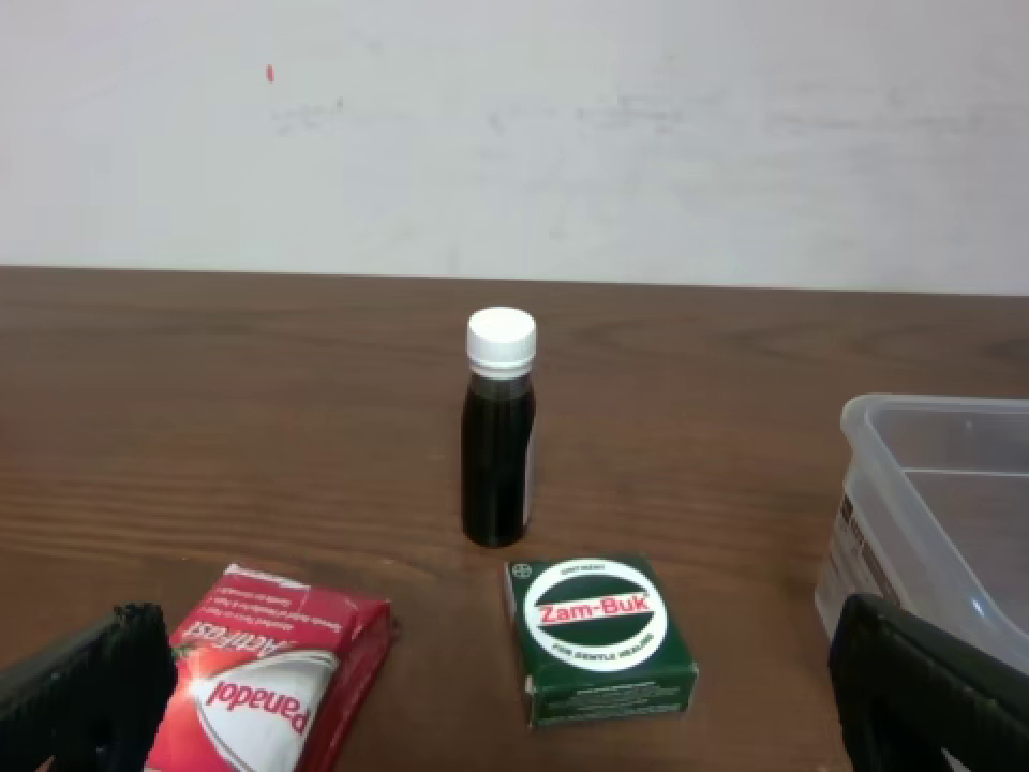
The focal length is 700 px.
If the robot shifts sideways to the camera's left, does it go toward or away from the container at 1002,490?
away from

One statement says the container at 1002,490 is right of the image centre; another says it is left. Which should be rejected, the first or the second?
the second

